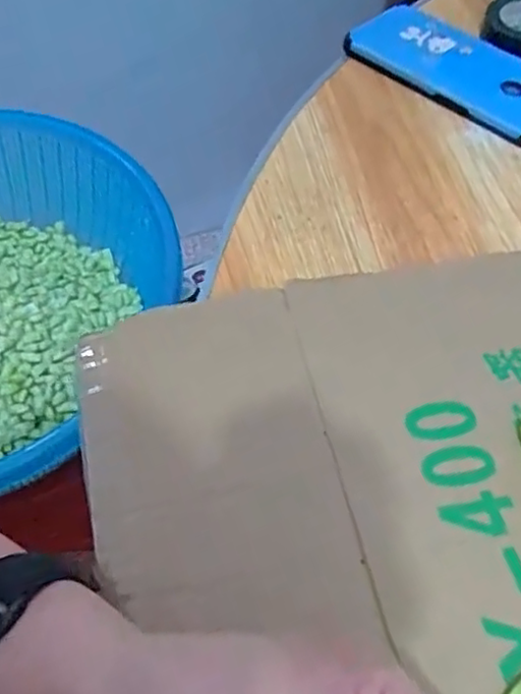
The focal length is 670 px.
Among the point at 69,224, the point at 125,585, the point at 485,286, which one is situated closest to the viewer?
the point at 125,585

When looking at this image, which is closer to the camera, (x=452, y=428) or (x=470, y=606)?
(x=470, y=606)

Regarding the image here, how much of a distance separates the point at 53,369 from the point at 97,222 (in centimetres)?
20.2

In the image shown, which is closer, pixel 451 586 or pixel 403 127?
pixel 451 586

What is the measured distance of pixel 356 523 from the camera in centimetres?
30.8

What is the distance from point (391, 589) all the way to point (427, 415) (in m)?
0.085

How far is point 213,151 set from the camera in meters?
1.413

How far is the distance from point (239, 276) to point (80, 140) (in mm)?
336

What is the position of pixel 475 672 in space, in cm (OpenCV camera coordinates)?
(8.4, 12.8, 27.7)

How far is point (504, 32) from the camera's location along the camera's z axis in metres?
0.508

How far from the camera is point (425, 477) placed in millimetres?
321

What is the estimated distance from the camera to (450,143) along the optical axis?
44.7cm

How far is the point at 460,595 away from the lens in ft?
0.965

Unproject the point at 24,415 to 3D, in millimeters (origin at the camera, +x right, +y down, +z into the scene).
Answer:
(-195, 56, 536)

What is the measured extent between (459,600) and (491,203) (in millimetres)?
247

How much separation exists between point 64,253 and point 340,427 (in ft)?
1.512

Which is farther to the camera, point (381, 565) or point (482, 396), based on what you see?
point (482, 396)

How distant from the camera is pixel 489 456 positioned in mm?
327

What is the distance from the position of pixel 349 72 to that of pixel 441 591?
360 millimetres

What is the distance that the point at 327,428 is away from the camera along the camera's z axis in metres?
0.328

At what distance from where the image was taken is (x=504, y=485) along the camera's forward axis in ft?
1.050

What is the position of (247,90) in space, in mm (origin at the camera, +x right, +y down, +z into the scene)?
(-27, -504, 1287)

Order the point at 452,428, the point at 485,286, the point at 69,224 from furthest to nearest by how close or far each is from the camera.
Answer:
1. the point at 69,224
2. the point at 485,286
3. the point at 452,428
